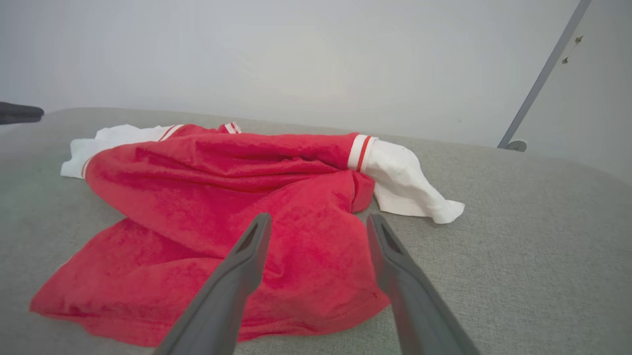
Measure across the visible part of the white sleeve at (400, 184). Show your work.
Physical size ≈ 10.0 cm
Edges: (367, 151), (438, 223)
Size in the image = sqrt((438 - 367)^2 + (223 - 151)^2) = 101 px
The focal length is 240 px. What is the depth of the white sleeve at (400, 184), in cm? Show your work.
Depth = focal length * physical size / size in the image = 240 * 10.0 / 101 = 23.8 cm
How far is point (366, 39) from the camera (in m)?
0.45
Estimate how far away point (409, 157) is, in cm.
23.3
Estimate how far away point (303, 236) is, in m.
0.19
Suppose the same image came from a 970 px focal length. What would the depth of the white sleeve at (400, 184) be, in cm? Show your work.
Depth = focal length * physical size / size in the image = 970 * 10.0 / 101 = 96.0 cm
